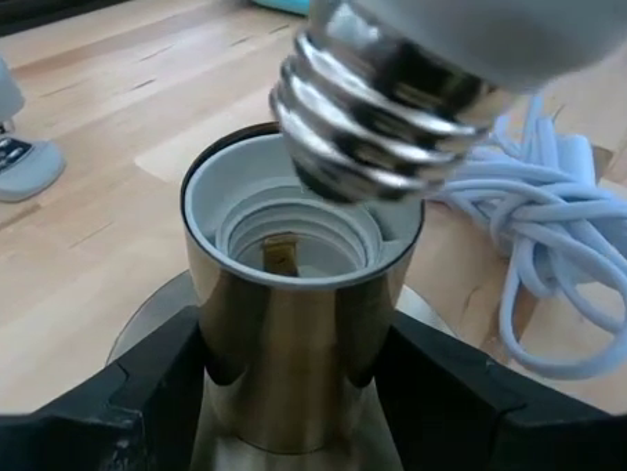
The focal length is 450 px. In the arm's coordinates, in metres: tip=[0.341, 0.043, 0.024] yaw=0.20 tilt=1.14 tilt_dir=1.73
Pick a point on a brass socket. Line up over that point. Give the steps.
Brass socket: pixel (290, 325)
Going straight down, the gripper lands at: (290, 330)
Error right in the image ≈ -0.005 m
Error up in the image ≈ -0.021 m
Image right, in the arm's axes = (cos(yaw), sin(yaw)) = (cos(0.20), sin(0.20)) = (0.980, 0.199)
Image up, in the arm's axes = (-sin(yaw), cos(yaw)) = (-0.199, 0.980)
Move = error right × image right + error up × image up = -0.005 × (0.980, 0.199) + (-0.021) × (-0.199, 0.980) = (-0.001, -0.022) m
Goal = tip + move = (0.341, 0.043) + (-0.001, -0.022) = (0.340, 0.021) m
Length of the move = √((-0.001)² + (-0.022)²) = 0.022 m
Lined up before moving (within 0.02 m)? 0.022 ≥ 0.02, so no
